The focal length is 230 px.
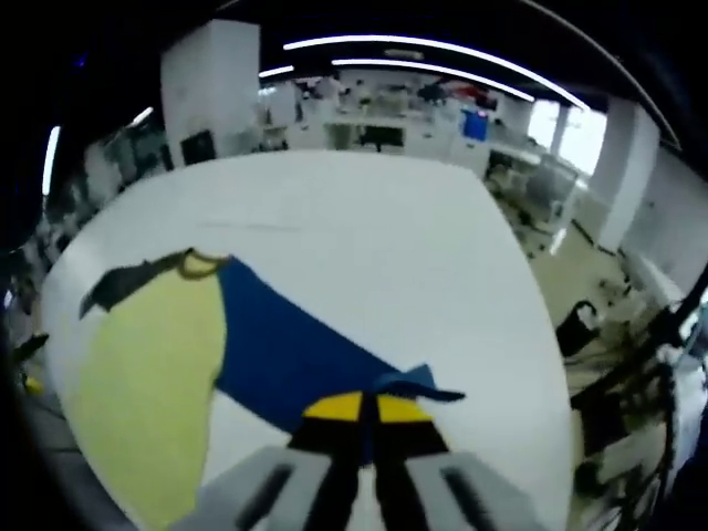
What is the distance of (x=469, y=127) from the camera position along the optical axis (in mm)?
1705

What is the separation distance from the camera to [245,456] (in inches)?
6.27

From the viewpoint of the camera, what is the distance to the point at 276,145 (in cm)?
244.3

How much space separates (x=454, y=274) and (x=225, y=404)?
0.358m

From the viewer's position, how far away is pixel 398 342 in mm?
262

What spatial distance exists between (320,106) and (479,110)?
3.746m

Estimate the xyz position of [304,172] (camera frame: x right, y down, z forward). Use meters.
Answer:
(-0.184, -0.363, 0.658)

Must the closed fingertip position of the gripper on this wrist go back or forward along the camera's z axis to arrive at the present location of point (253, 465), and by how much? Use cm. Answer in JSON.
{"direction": "back", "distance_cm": 8.2}

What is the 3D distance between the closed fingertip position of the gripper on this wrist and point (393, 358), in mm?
124

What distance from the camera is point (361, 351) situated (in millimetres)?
247

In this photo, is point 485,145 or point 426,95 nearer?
point 485,145

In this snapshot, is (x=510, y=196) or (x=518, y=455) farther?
(x=510, y=196)

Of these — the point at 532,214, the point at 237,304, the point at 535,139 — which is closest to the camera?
the point at 237,304

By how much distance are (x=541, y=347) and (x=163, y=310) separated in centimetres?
56.9

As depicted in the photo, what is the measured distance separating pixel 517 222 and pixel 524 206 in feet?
1.914

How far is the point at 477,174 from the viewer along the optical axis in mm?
1853

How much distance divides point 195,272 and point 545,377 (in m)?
0.556

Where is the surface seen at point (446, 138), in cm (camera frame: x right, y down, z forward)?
(76.0, -134.9, 171.6)

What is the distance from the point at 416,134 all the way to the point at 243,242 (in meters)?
2.020

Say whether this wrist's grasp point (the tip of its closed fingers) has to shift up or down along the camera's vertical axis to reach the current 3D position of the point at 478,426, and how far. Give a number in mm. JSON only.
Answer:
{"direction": "down", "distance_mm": 90}

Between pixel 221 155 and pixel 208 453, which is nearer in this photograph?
pixel 208 453

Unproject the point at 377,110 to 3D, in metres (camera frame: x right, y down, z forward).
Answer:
(0.224, -2.694, 2.800)

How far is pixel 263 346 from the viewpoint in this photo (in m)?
0.244

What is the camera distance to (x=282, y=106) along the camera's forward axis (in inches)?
67.01

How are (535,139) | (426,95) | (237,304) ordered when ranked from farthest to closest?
(426,95) → (535,139) → (237,304)

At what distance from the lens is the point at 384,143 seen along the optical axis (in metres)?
2.719

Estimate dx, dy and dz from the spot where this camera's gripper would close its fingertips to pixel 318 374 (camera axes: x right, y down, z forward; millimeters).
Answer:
(-58, 36, 99)
